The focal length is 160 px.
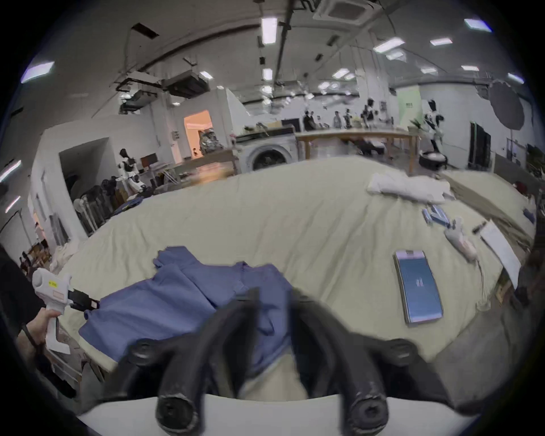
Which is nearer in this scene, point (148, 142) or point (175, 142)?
point (148, 142)

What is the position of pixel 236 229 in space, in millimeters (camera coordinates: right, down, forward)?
(-103, 32, 460)

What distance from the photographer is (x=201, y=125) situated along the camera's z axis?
18.552 ft

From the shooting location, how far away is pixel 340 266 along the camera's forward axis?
28.1 cm

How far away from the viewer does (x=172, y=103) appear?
15.436 feet

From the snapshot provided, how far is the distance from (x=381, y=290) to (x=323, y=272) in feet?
0.37

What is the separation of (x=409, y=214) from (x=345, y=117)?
6.96m

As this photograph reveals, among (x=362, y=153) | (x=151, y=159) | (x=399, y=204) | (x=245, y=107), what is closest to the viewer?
(x=399, y=204)

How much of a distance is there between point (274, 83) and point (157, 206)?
8584 mm

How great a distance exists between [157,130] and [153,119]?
0.56 m

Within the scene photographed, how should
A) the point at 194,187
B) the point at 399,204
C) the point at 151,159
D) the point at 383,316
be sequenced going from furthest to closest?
1. the point at 151,159
2. the point at 194,187
3. the point at 399,204
4. the point at 383,316

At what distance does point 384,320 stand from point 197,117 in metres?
7.50

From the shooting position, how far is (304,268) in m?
0.30

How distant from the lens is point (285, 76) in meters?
5.96

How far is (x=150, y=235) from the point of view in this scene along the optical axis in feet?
1.70

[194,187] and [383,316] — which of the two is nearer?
[383,316]

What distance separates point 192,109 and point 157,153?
88.66 inches

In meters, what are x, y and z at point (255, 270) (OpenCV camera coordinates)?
(-0.032, 0.099, 0.291)

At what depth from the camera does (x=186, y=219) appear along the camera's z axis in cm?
58.2

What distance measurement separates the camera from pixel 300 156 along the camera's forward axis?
1582mm

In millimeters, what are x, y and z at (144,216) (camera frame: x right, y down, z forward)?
(-716, -8, 719)

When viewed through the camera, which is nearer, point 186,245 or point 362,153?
point 186,245

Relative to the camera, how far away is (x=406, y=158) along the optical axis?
322.0 centimetres
